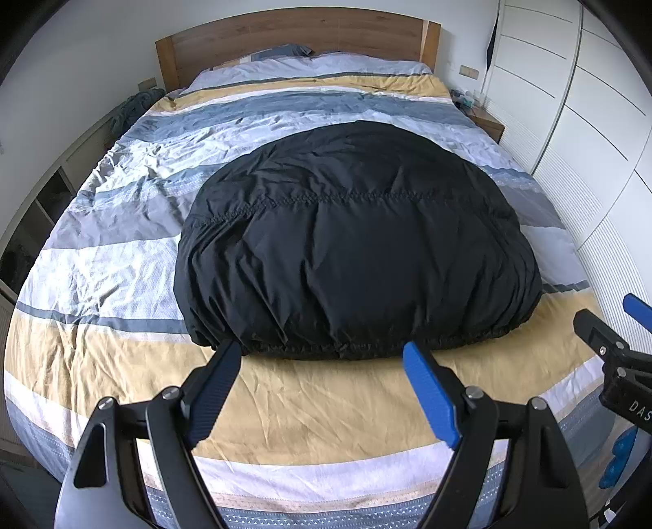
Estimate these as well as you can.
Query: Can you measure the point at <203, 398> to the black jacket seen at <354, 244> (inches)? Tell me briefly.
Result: ~8.2 in
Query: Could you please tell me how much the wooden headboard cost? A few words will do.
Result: Sorry, I can't tell from a photo.
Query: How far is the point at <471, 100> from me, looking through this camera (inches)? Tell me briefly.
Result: 47.6 in from the camera.
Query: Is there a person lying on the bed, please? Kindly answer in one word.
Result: No
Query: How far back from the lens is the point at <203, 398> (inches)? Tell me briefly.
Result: It's about 2.7 in away.
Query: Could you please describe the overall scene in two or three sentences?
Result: The view shows a bedroom with a bed covered in striped bedding of yellow, white, grey and blue, with a wooden headboard against a pale wall. A black, padded item made of fabric lies on top of the bed, and white panelled furniture stands to the right. Dark gripper arms with blue parts reach in from the bottom and right edges.
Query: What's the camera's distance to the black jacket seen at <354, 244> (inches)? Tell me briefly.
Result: Somewhere near 9.9 in.
